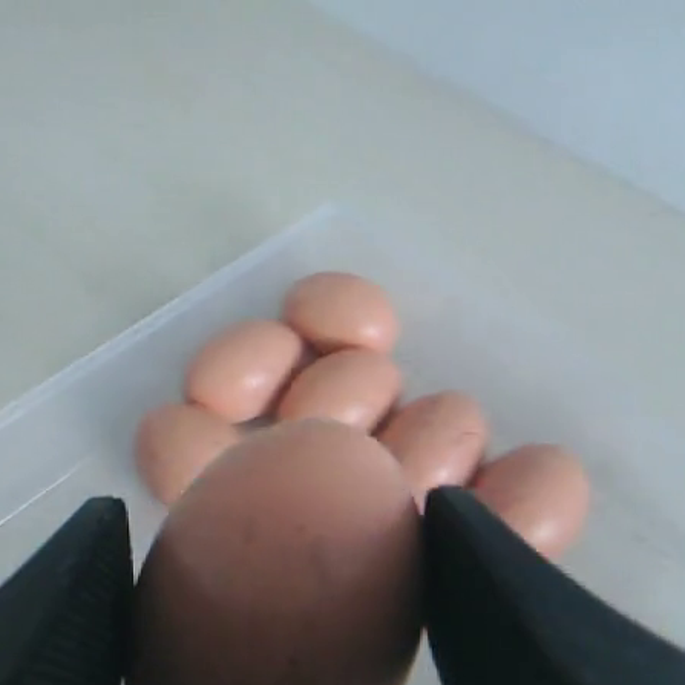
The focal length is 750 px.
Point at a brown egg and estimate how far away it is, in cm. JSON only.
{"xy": [278, 613], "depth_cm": 9.3}
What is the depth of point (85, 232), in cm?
43.1
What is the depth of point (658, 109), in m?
0.431
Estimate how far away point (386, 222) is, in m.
0.445
